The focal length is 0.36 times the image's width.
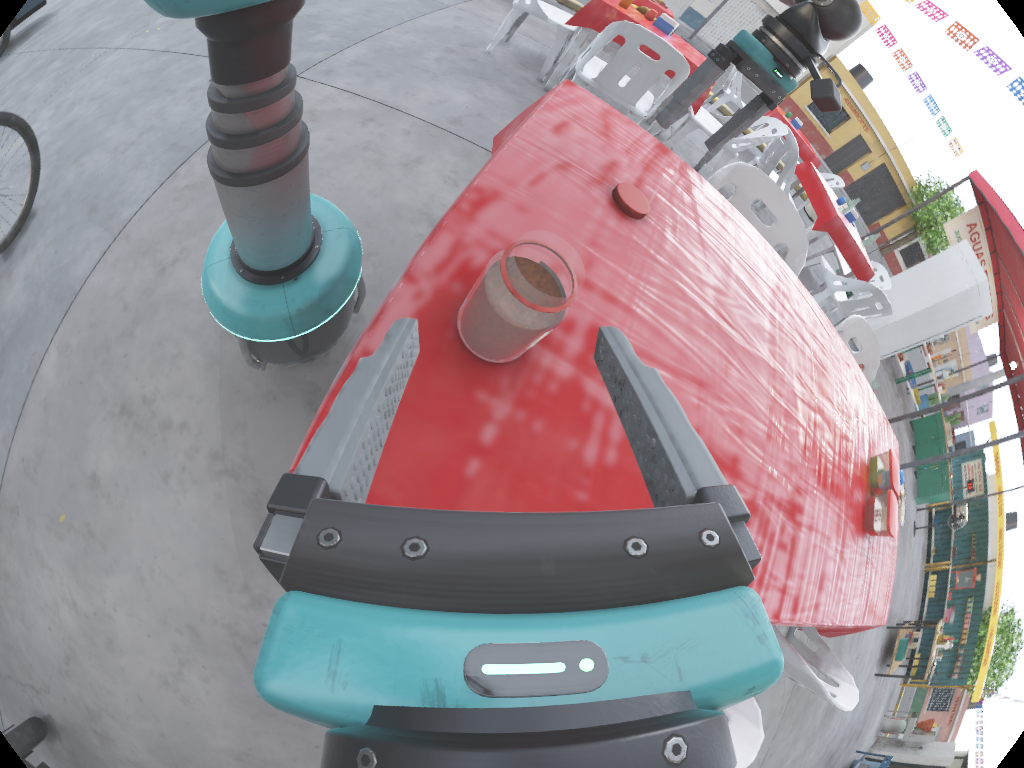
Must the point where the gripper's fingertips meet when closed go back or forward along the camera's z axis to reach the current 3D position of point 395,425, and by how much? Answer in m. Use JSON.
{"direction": "forward", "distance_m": 0.102}

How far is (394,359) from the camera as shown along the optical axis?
0.419ft

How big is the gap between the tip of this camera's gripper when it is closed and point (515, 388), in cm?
15.2

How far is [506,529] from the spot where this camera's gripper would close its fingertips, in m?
0.116

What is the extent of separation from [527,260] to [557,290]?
0.033m

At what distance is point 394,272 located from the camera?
1107 mm

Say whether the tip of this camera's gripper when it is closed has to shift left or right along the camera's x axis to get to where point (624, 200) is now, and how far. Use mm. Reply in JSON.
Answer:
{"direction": "right", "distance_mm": 151}

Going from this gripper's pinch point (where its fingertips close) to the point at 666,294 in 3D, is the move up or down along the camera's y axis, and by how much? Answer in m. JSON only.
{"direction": "up", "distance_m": 0.093}

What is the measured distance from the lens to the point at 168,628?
54.6 cm

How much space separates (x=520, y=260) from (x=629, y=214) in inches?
10.62

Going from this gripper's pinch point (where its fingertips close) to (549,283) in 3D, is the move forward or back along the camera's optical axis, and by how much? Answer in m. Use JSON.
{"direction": "forward", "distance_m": 0.111}

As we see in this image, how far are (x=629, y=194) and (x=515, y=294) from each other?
339 millimetres

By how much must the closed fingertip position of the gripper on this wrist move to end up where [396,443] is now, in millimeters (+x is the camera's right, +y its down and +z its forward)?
(-84, 65, 99)

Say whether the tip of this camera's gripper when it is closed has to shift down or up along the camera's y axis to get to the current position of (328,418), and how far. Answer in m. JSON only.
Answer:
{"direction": "down", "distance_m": 0.031}

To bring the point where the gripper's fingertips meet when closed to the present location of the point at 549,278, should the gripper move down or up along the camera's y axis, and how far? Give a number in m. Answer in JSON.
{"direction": "up", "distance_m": 0.061}

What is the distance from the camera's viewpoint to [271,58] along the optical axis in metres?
0.232

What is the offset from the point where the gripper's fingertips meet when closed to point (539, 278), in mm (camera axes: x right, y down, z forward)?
(23, -60, 109)

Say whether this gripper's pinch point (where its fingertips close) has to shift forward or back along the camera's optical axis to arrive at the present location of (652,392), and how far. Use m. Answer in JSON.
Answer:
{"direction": "back", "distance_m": 0.050}

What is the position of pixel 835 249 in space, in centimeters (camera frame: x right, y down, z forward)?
(299.5, -124.5, 237.0)

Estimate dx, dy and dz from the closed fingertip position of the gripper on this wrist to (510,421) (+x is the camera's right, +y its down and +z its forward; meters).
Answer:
(0.000, 0.052, 0.140)
